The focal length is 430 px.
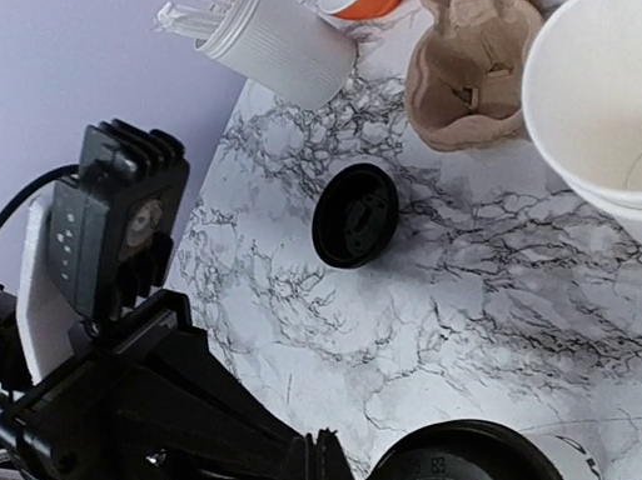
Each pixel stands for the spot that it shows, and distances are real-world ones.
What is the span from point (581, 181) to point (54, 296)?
0.167 metres

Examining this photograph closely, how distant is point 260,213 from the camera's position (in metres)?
0.517

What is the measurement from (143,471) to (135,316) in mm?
62

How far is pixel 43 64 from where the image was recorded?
553 mm

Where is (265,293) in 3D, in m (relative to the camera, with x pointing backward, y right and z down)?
(-0.458, -0.059, 0.057)

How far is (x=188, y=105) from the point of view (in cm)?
70.7

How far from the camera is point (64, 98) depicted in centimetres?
58.8

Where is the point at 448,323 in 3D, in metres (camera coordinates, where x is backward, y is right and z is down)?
(-0.278, 0.085, 0.056)

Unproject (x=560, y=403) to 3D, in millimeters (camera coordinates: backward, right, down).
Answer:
(-202, 132, 90)

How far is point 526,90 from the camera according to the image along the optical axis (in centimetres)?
13.5

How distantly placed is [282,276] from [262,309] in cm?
4.4

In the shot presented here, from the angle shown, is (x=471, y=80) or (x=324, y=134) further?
(x=324, y=134)

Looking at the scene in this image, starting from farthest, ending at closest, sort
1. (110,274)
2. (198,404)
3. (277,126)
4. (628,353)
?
(277,126) → (628,353) → (198,404) → (110,274)

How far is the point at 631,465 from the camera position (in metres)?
0.159

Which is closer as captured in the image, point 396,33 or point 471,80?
point 471,80

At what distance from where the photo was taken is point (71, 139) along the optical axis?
60.9 cm

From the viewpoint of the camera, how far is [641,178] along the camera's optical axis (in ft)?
0.614

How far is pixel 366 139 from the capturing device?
0.405 metres

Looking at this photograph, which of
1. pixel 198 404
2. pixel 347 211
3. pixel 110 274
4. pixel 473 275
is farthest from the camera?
pixel 347 211

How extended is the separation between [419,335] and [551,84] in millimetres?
202

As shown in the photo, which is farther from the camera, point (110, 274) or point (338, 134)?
point (338, 134)

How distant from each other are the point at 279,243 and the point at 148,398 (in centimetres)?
34.4

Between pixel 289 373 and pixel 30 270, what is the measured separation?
0.307 meters
